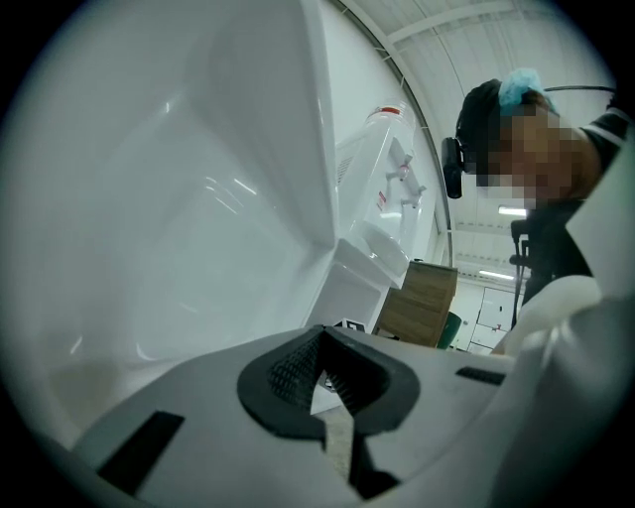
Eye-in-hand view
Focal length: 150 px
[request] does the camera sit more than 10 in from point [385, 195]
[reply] Yes.
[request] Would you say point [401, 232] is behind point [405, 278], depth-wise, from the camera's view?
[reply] No.
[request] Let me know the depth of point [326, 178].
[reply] 4 in.
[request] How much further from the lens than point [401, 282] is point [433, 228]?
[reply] 90 in.
